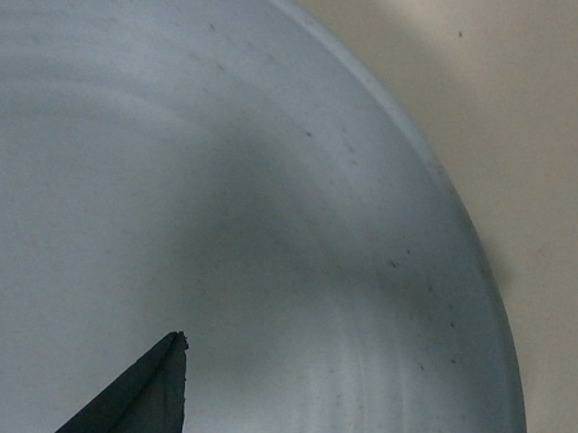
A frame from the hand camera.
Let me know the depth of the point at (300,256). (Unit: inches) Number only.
4.9
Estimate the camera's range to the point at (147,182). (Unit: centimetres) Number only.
12.9
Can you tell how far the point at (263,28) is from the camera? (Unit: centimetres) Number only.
10.8
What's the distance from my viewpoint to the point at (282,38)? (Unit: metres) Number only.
0.107
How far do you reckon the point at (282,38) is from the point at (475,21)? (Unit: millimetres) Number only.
55
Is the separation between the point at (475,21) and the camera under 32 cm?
yes
